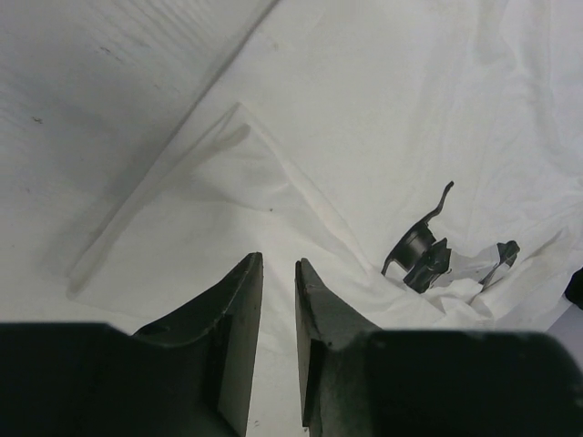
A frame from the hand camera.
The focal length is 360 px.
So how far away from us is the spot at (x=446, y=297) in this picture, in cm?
38.7
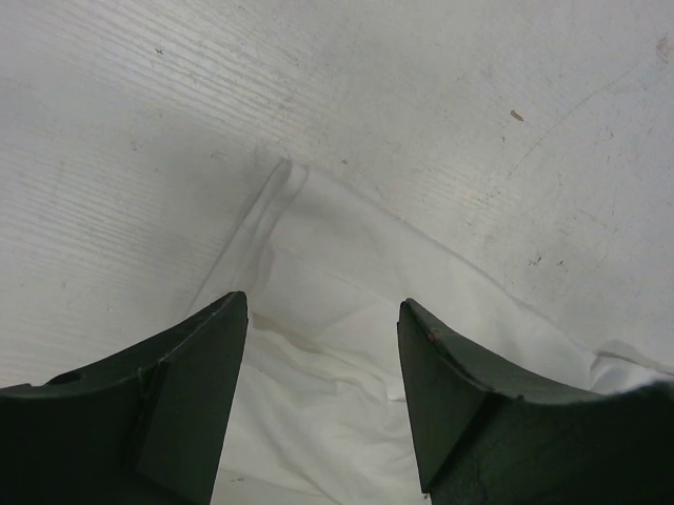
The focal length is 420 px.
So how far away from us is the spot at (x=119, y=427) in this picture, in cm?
6.5
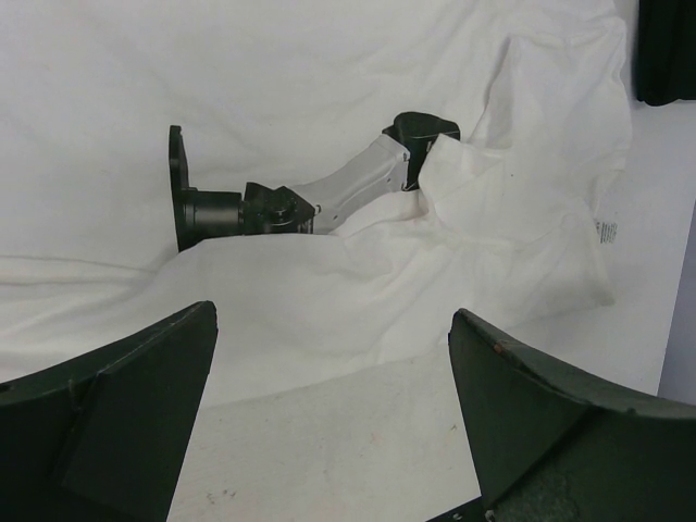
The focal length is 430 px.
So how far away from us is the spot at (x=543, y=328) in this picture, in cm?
48.3
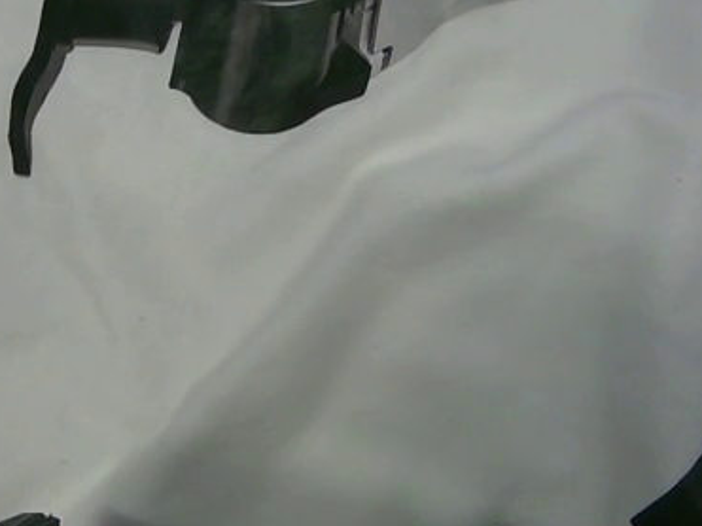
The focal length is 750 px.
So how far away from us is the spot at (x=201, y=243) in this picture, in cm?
16.7
